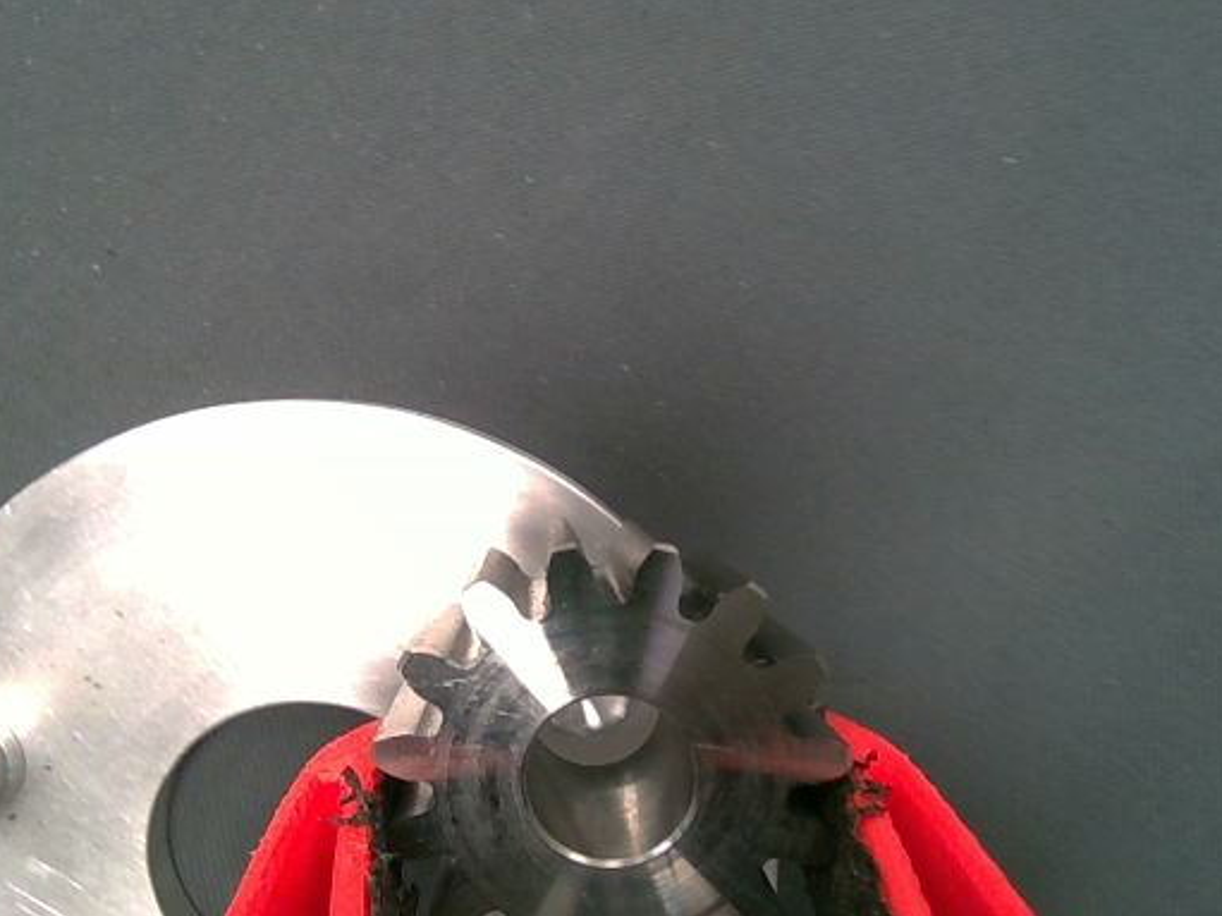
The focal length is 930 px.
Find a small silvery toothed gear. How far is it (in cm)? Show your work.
Position in the image: (644, 807)
Endpoints: (404, 686), (801, 853)
Apparent span = sqrt((801 - 404)^2 + (853 - 686)^2) = 431 px
True span: about 3.8 cm
Depth = focal length * true span / apparent span = 930 * 3.8 / 431 = 8.2 cm
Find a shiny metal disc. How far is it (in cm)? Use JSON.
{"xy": [230, 560], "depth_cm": 12.7}
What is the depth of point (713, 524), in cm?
13.3
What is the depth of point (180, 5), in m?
0.12
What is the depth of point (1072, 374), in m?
0.13
